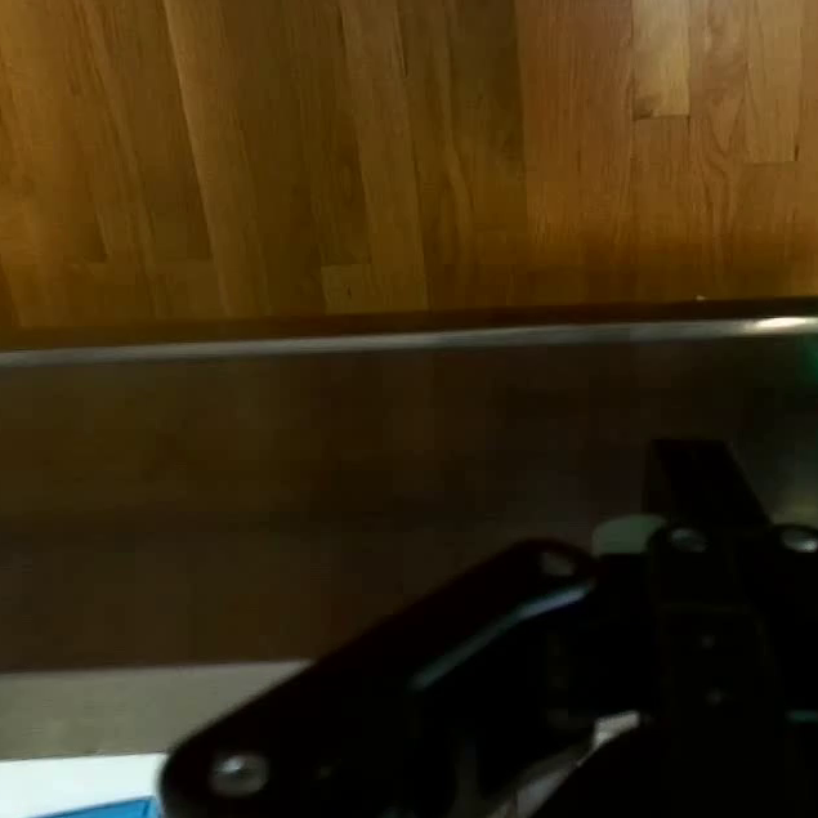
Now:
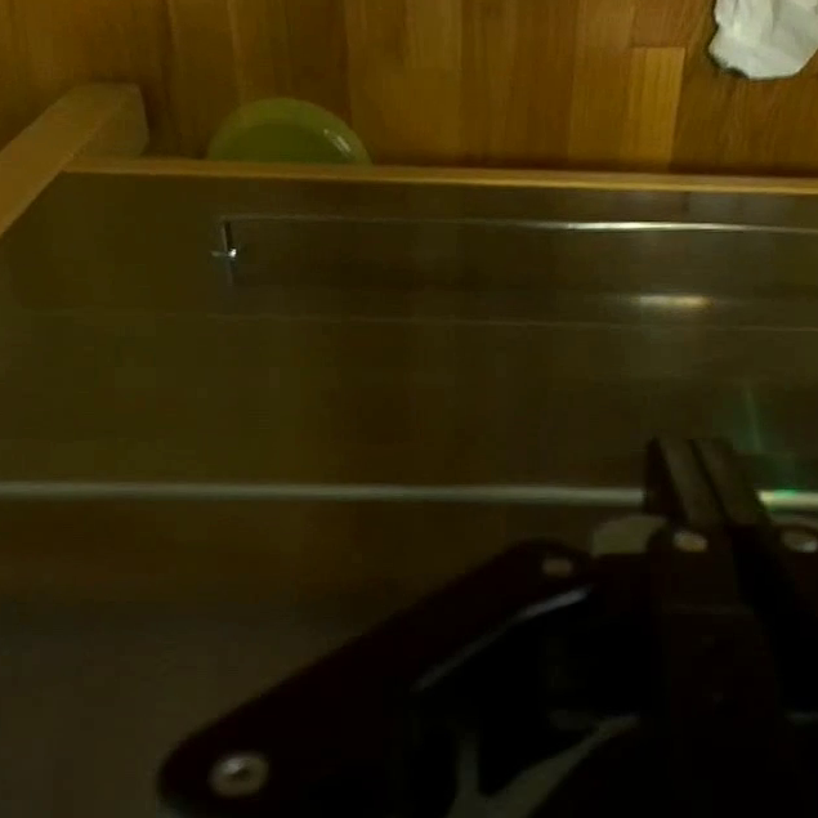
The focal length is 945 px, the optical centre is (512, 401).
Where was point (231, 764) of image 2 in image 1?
on the gripper
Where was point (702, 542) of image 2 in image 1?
on the gripper
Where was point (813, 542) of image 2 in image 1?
on the gripper
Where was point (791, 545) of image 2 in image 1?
on the gripper
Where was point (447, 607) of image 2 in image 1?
on the gripper
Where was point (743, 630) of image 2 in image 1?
on the gripper
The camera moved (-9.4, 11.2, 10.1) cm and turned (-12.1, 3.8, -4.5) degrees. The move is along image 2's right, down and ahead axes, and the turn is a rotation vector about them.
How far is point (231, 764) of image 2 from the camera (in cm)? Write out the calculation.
Same point in image 1: it moves with the camera, so can't triangulate
Depth by eye ≈ 8.6 cm
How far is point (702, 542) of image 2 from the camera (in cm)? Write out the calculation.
Same point in image 1: it moves with the camera, so can't triangulate
Depth by eye ≈ 12.7 cm
